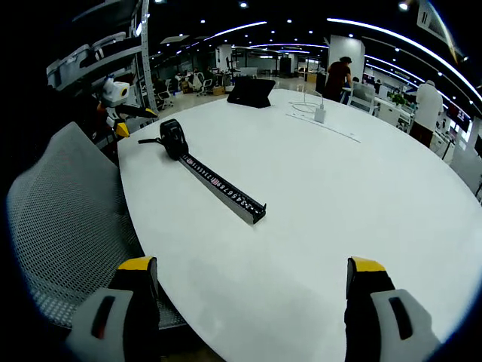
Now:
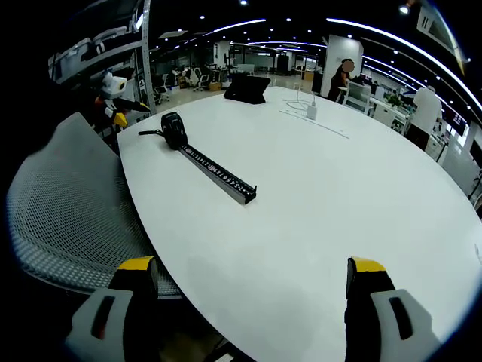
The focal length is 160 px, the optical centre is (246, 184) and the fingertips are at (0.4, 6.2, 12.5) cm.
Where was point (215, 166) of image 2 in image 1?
[218, 179]
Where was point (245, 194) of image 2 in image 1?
[253, 213]
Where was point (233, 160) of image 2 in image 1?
[237, 171]
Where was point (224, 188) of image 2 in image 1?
[229, 206]
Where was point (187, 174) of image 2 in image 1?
[189, 188]
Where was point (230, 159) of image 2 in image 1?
[234, 171]
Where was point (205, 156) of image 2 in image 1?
[208, 168]
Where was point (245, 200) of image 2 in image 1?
[254, 219]
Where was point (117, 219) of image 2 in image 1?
[113, 235]
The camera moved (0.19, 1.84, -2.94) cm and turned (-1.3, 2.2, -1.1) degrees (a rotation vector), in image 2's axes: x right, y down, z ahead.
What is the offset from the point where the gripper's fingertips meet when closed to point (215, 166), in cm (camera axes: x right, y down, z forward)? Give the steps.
Match in image 1: (218, 179)
Lens distortion: small
With the camera's turn undone = (218, 179) rotated by (1.3, -2.2, 1.1) degrees = (212, 175)
Disparity in y = 175 − 166 = 9 px, too small to triangulate
Depth by eye ≈ 29.7 cm
Right of the camera ≈ -6.0 cm
Down from the camera ≈ -3.5 cm
From the fingertips = (right, down, depth) − fingertips = (-6.0, -3.5, 29.7) − (0.4, 6.2, 12.5) = (-6.4, -9.7, 17.2) cm
Would closing now pinch that exact spot? no
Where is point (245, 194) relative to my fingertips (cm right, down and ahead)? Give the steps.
Match in image 1: (253, 213)
Lens distortion: small
With the camera's turn undone = (253, 213) rotated by (1.3, -2.2, 1.1) degrees = (246, 209)
Disparity in y = 209 − 194 = 15 px
Pixels from centre = 209 − 184 = 25 px
Depth = (focal length × move down − pixels from centre × move ahead) ÷ disparity = (160 × 1.84 − 25 × (-2.94)) ÷ 15 = (294.4 − (-73.5)) ÷ 15 = 367.9 ÷ 15 = 24.5 cm
Right of the camera ≈ -0.3 cm
Down from the camera ≈ 1.5 cm
From the fingertips = (right, down, depth) − fingertips = (-0.3, 1.5, 24.5) − (0.4, 6.2, 12.5) = (-0.7, -4.7, 12.0) cm
Would closing now pinch that exact spot? no
